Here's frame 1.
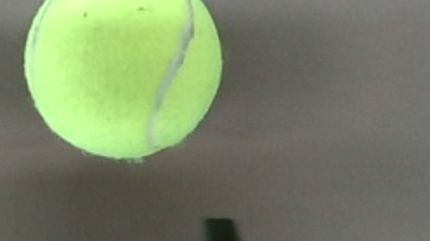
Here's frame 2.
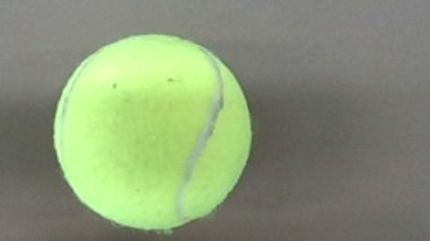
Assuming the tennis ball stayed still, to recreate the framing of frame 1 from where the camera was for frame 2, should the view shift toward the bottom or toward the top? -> toward the bottom
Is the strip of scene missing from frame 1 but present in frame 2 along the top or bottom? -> top
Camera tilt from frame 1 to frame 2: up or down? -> up
